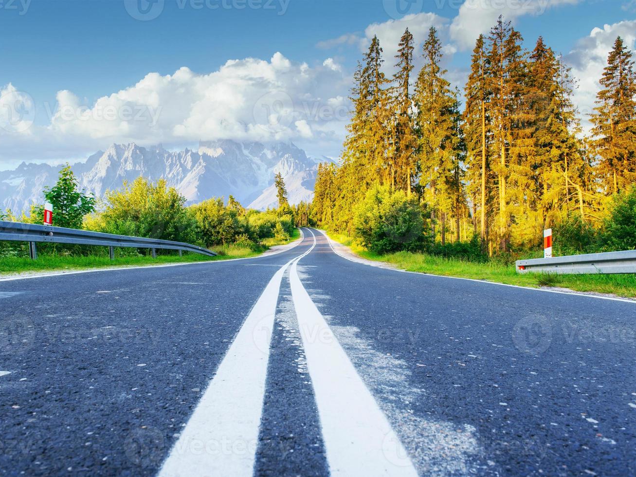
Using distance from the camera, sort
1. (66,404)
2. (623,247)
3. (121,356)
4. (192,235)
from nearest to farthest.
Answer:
(66,404) < (121,356) < (623,247) < (192,235)

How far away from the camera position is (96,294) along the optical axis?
4.21 meters

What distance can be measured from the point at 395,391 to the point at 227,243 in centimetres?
3121

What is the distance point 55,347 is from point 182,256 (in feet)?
48.1

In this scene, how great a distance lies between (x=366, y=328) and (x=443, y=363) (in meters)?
0.94

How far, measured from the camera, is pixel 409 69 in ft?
105

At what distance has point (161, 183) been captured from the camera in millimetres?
18096

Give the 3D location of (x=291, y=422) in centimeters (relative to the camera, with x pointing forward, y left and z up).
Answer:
(125, 9, -63)

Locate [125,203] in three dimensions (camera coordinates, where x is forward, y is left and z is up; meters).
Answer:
(16.70, 9.00, 1.62)

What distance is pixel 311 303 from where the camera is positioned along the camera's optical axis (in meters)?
4.15

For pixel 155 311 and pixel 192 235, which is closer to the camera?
pixel 155 311

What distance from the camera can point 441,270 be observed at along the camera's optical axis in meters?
12.1

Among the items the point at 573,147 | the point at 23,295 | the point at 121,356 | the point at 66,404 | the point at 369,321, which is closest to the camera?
the point at 66,404

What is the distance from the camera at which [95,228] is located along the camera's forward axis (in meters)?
14.5

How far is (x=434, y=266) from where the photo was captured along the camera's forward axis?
45.4 feet

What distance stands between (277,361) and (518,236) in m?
27.1

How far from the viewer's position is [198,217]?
96.2ft

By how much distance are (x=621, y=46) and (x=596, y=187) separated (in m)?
10.1

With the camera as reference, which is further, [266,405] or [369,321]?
[369,321]

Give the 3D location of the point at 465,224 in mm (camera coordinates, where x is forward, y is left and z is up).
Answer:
(61740, -24652, 2317)

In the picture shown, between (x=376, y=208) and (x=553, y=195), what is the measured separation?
11.6 meters

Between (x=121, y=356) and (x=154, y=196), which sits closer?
(x=121, y=356)

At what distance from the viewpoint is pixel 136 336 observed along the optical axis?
2.40 meters
